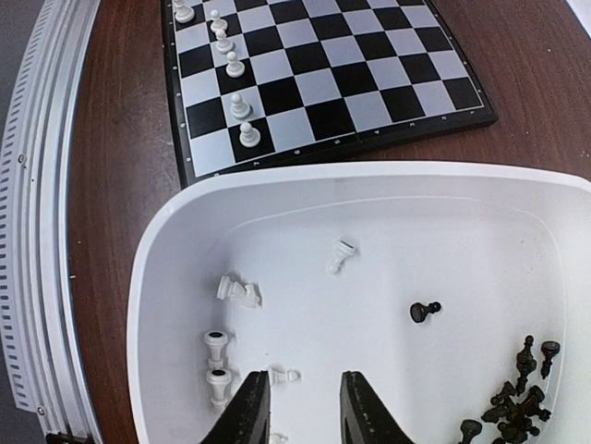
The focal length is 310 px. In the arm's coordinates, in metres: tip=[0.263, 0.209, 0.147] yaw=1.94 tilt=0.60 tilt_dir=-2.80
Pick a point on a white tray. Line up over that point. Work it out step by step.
White tray: pixel (152, 268)
Spot straight below the gripper: (301, 326)
Error right in the image ≈ -0.084 m
Error up in the image ≈ 0.040 m
Image right, in the arm's axes = (cos(yaw), sin(yaw)) = (cos(1.94), sin(1.94)) = (-0.361, 0.933)
Image up, in the arm's axes = (-sin(yaw), cos(yaw)) = (-0.933, -0.361)
Move = error right * image right + error up * image up = -0.084 * (-0.361, 0.933) + 0.040 * (-0.933, -0.361) = (-0.007, -0.093) m
Target = tip + move = (0.263, 0.209) + (-0.007, -0.093) = (0.256, 0.116) m
Distance to move = sqrt((-0.007)^2 + (-0.093)^2) = 0.093 m
Lined up to begin with (within 0.02 m)? 0.093 >= 0.02, so no
